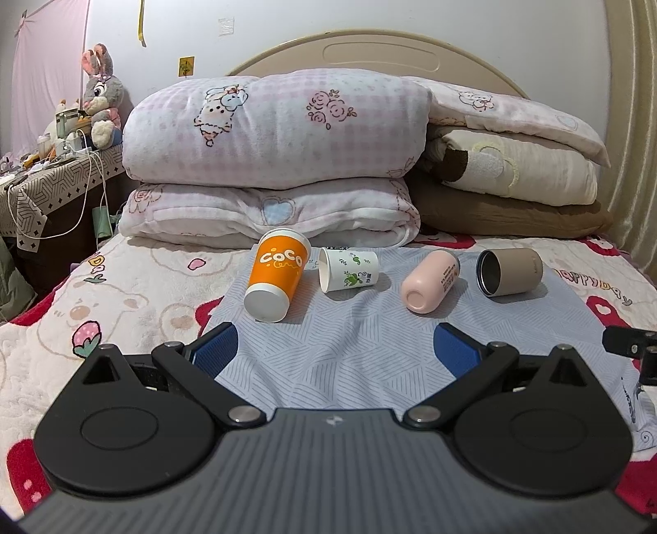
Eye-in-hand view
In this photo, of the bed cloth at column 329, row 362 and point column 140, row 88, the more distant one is point column 140, row 88.
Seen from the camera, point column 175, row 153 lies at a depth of 500 mm.
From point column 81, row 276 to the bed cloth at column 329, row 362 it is 528 mm.
